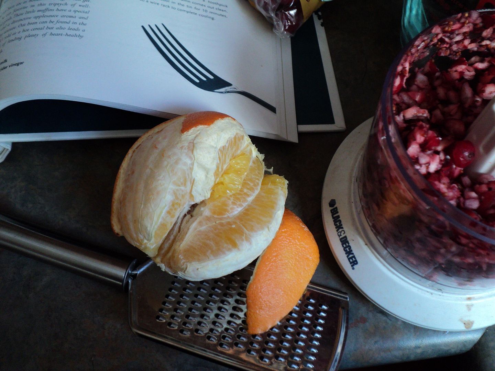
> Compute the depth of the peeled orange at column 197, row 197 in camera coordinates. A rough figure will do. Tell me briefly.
Around 0.23 m.
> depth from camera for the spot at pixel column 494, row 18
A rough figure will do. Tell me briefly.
0.23 m, roughly.
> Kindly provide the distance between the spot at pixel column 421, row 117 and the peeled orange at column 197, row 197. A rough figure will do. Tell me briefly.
Approximately 0.11 m.
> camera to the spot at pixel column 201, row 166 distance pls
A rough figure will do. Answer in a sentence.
That's 0.23 m.
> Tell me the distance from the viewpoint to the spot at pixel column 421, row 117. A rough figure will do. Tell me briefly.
Depth: 0.23 m.
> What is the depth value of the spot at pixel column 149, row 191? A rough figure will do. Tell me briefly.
0.22 m.
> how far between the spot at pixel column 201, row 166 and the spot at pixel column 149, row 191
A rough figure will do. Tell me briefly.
Straight line: 0.03 m.
